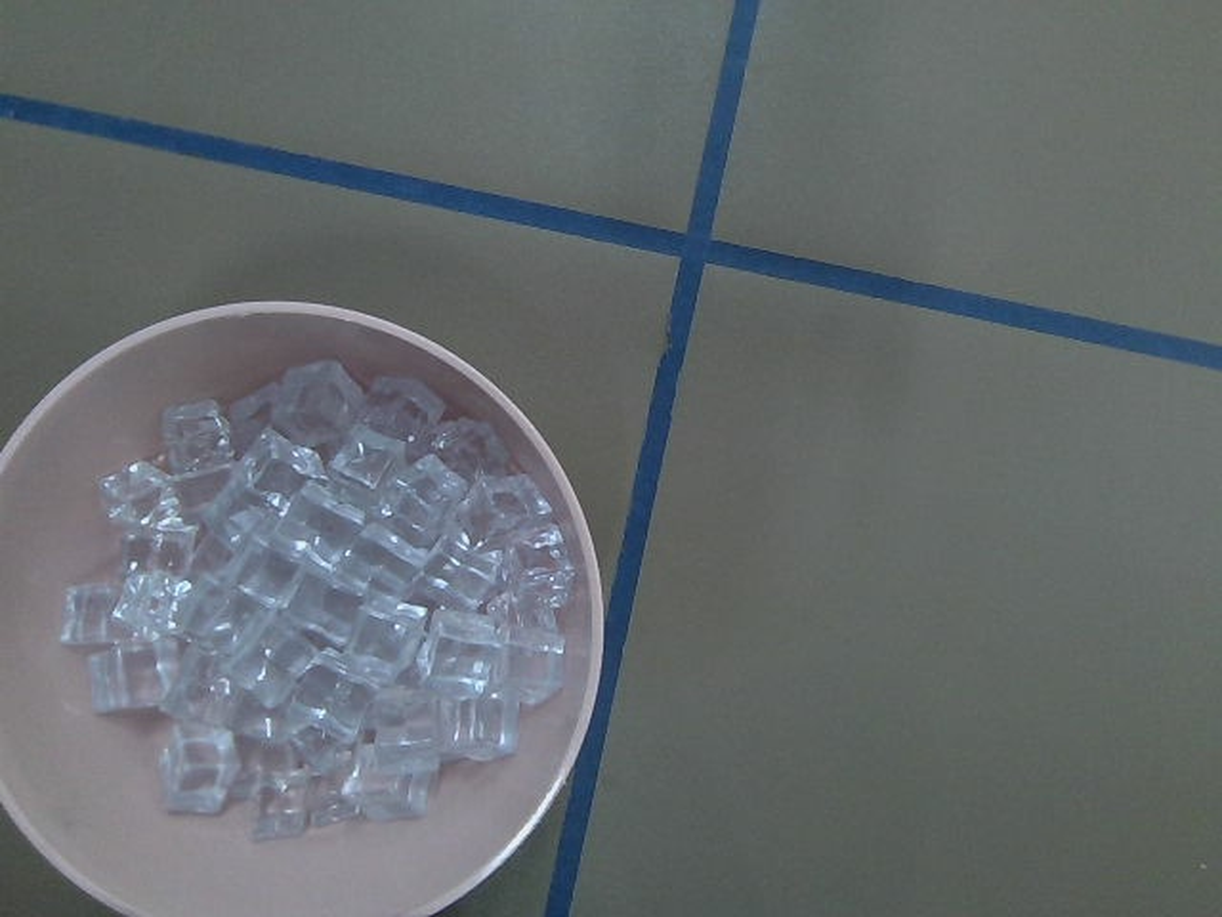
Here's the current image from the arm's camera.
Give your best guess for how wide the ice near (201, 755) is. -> 2.7 centimeters wide.
